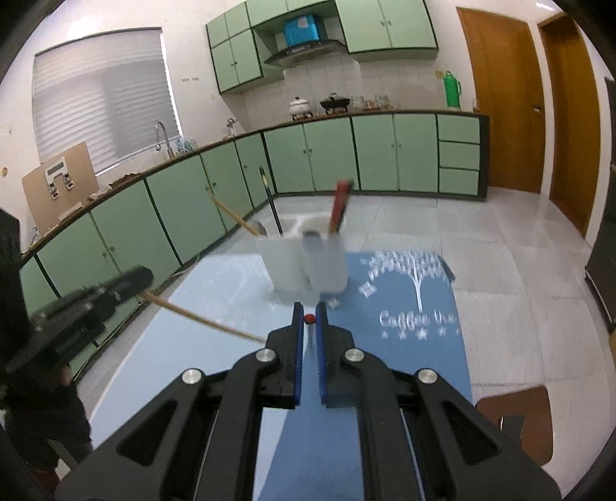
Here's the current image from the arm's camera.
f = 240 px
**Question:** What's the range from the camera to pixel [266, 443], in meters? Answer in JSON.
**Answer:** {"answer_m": 0.208}

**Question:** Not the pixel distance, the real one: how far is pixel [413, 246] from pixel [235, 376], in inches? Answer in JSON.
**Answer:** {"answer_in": 56.3}

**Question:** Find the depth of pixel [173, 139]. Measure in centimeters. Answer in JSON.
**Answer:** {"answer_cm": 181.8}

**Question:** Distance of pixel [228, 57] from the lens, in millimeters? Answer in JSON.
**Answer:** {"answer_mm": 1838}

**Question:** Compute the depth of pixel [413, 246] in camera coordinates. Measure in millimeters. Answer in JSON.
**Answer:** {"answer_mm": 1336}

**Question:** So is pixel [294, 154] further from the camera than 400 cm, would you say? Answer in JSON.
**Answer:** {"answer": false}

